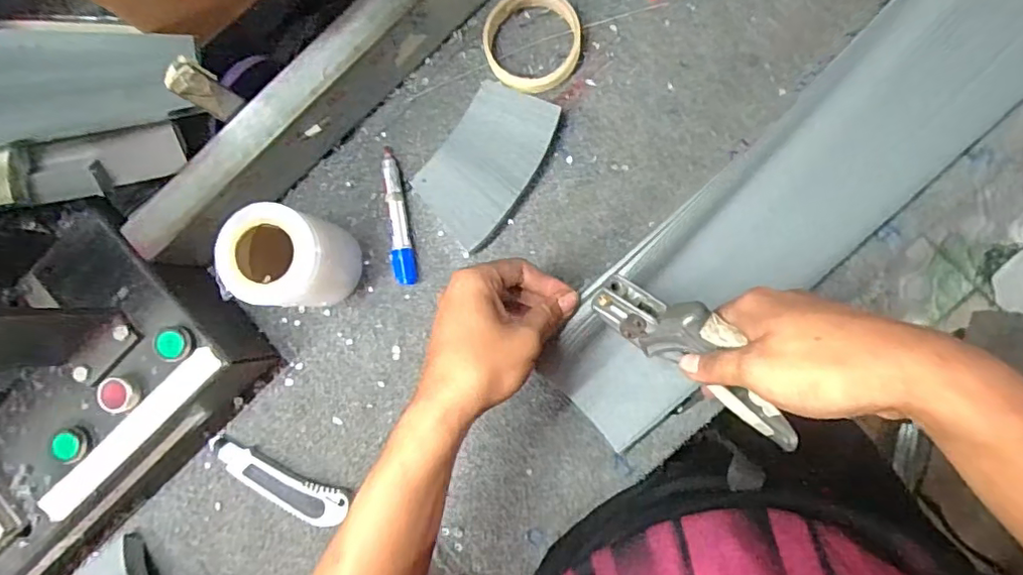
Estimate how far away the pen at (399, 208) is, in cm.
52.2
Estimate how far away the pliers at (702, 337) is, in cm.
39.4
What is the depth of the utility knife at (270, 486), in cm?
52.1
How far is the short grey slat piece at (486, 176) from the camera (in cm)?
51.3
